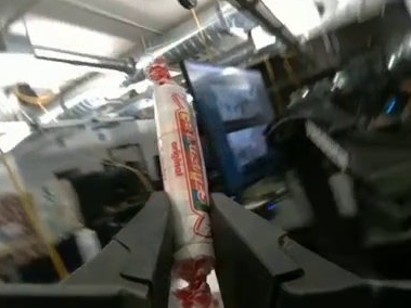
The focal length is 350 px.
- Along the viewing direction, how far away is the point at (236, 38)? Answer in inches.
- 171.6 in
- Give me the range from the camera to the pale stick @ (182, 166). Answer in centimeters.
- 10.4 cm
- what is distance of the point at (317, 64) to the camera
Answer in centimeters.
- 411.2 cm
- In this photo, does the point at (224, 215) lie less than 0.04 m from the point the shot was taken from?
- no
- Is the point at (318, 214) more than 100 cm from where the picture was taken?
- no
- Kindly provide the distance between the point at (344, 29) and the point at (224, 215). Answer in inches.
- 172.4 in
